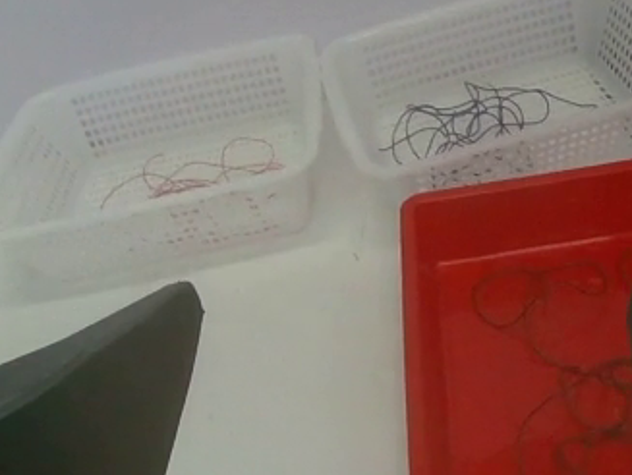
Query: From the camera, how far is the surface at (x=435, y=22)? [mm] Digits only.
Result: 839
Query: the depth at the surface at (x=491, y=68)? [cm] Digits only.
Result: 87.4
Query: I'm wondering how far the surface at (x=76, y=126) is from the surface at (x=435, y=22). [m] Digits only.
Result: 0.448
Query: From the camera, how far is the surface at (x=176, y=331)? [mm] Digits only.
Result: 141
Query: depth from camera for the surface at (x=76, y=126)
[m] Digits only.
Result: 0.937
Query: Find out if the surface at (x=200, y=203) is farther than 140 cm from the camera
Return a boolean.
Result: false
